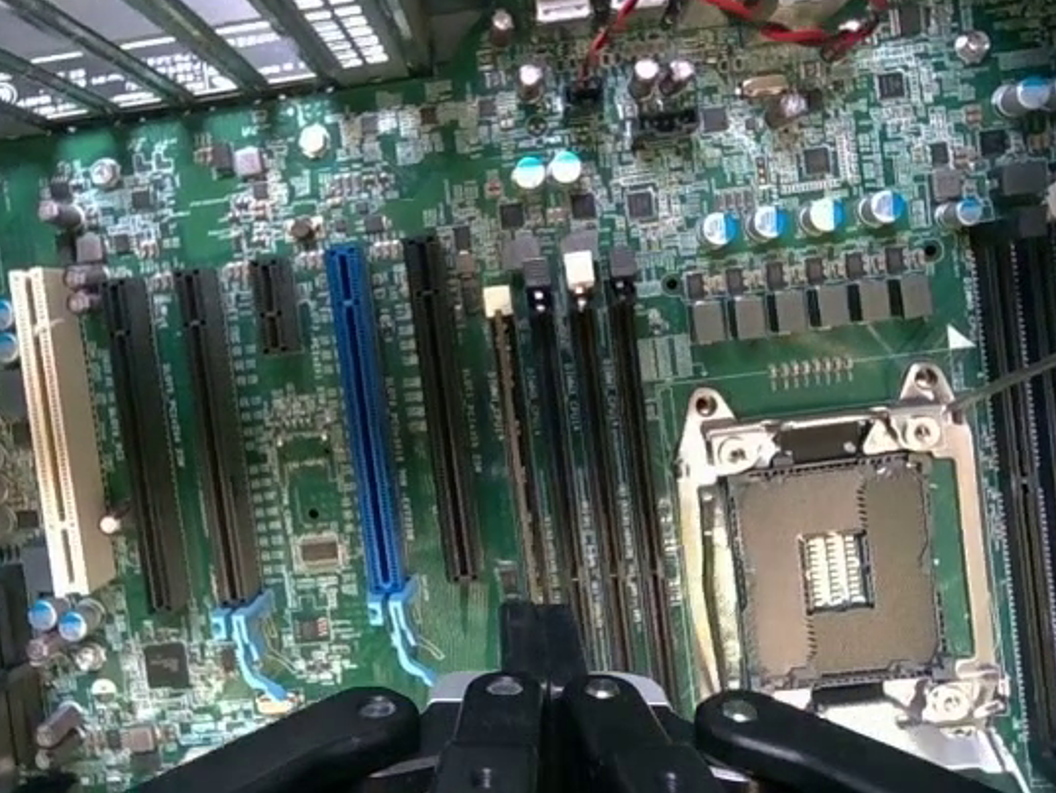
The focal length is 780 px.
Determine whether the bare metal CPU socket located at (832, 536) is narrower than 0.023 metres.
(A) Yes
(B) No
B
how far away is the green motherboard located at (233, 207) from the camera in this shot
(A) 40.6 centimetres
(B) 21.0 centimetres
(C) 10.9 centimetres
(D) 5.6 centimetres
B
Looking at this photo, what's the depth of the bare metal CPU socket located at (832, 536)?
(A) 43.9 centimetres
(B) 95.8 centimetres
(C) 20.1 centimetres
C
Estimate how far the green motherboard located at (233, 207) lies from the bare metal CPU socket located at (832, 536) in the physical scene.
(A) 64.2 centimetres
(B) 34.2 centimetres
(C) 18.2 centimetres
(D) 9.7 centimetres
C
